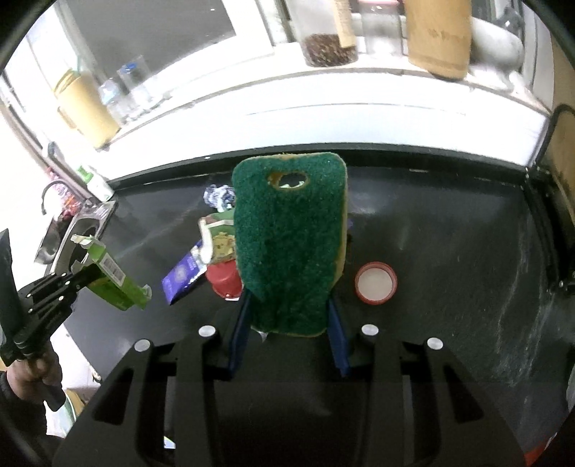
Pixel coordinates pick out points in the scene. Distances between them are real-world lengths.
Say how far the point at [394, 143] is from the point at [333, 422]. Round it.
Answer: The distance is about 0.40 meters.
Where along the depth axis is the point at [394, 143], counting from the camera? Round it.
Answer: Depth: 0.31 meters.
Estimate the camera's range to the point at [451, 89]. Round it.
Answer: Looks like 0.19 meters.
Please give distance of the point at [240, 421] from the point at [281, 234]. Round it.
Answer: 0.26 meters or so.
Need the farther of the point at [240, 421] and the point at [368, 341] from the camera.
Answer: The point at [240, 421] is deeper.
